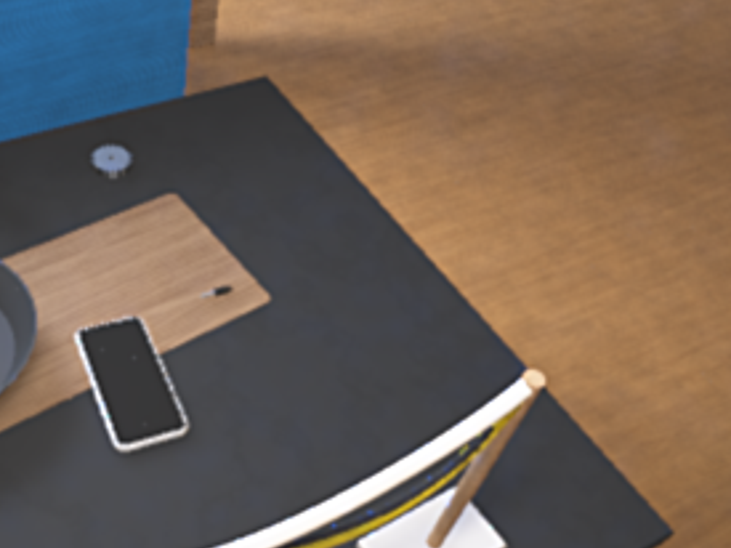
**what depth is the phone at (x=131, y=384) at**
about 0.867 m

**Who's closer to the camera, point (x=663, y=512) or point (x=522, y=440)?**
point (x=522, y=440)

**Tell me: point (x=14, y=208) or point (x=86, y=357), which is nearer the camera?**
point (x=86, y=357)

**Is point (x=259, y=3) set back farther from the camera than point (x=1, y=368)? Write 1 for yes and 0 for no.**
1

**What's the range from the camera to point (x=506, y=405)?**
about 0.635 m

